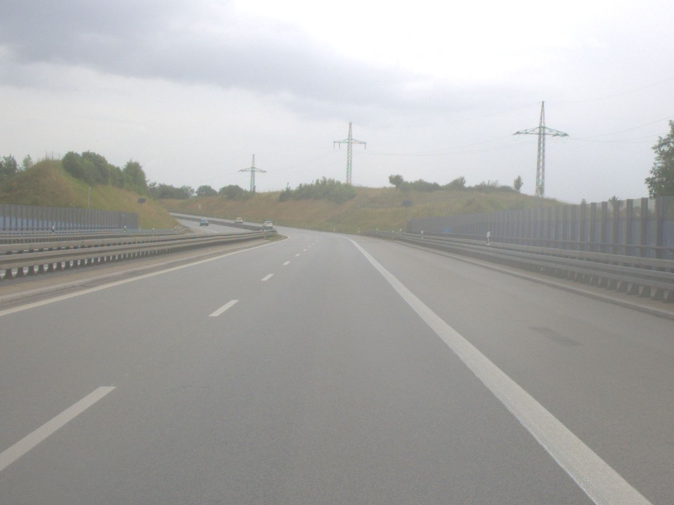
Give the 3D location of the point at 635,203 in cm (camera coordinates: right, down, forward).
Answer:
(816, -134, 4340)

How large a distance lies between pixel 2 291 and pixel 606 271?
14.6m

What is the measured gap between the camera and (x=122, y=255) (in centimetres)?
5294

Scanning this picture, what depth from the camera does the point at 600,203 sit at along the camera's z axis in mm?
49338

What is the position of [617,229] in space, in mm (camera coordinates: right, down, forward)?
(8001, -655, 45295)

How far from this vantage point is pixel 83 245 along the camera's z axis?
44978 mm

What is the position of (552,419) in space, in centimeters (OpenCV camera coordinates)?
(170, 131, 1254)

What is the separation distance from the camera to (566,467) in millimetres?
10098

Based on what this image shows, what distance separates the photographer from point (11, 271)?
35.7 meters

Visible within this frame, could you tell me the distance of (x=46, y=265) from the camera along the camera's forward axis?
3973cm

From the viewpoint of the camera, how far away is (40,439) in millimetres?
11168

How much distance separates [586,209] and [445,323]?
90.0 feet

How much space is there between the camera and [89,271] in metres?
42.6

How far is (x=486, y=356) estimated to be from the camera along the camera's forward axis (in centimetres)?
1878

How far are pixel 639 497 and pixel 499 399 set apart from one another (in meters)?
4.96

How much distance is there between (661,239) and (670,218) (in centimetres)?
187
